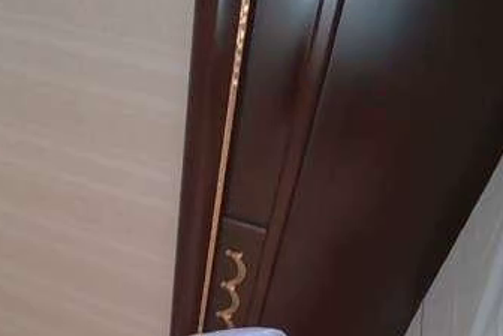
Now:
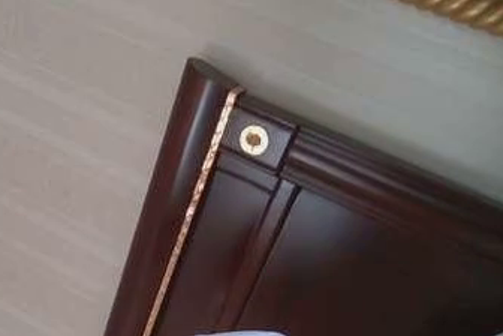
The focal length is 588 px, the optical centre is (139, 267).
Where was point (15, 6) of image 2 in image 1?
out of view
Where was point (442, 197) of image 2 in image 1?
out of view
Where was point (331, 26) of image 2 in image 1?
out of view
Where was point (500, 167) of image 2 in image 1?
out of view
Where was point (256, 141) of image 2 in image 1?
out of view
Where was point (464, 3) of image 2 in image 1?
out of view
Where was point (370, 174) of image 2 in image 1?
out of view
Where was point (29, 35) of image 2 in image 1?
out of view
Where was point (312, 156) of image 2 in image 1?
out of view
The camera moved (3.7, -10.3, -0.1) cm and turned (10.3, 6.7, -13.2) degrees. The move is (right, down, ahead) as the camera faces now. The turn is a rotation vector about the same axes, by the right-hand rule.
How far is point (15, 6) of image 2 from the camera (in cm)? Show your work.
Same point in image 1: out of view, so can't triangulate
Estimated depth ≈ 56.9 cm
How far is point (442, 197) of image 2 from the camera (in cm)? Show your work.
Same point in image 1: out of view, so can't triangulate
Estimated depth ≈ 42.6 cm
